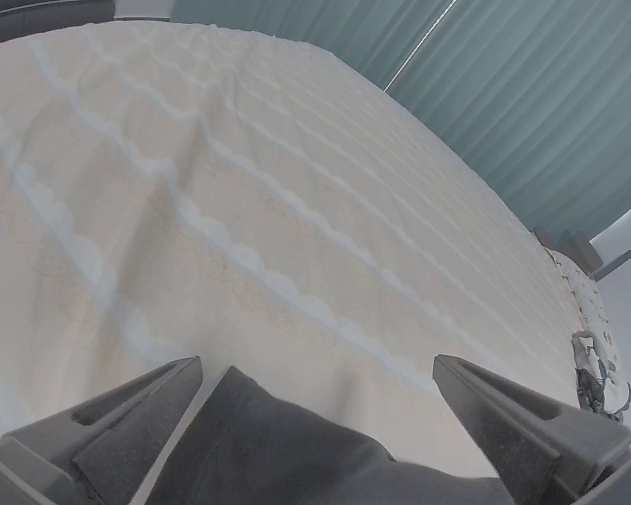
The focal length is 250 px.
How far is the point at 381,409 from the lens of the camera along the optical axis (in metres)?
0.154

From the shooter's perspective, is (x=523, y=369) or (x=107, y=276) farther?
(x=523, y=369)

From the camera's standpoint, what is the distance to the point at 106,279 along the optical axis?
10.1cm

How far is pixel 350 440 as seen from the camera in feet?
0.414

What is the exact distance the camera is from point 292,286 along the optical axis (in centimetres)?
17.5

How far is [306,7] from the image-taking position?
1049mm

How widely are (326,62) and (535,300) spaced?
0.931 meters

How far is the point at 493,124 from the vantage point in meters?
1.096

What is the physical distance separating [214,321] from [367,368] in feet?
0.353

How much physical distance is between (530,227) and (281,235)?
187.5 centimetres

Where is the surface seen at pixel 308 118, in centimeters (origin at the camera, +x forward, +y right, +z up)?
(35.3, -1.1, 20.3)

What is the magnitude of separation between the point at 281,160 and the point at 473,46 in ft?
4.607

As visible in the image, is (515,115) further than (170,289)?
Yes

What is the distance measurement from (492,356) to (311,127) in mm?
387

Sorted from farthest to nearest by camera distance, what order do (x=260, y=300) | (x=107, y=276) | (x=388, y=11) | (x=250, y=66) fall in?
1. (x=388, y=11)
2. (x=250, y=66)
3. (x=260, y=300)
4. (x=107, y=276)

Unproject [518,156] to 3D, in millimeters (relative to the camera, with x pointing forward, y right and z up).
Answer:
(1137, 1162, 536)

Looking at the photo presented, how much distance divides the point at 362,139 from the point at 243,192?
0.293 meters

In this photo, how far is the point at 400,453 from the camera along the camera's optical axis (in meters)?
0.140

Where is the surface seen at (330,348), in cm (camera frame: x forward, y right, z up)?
(16.3, 1.0, -6.4)

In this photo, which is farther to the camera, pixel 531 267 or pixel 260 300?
pixel 531 267

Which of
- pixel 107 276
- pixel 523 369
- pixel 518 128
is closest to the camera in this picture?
pixel 107 276

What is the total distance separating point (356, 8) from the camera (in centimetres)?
97.6

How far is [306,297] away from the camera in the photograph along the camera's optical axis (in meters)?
0.176
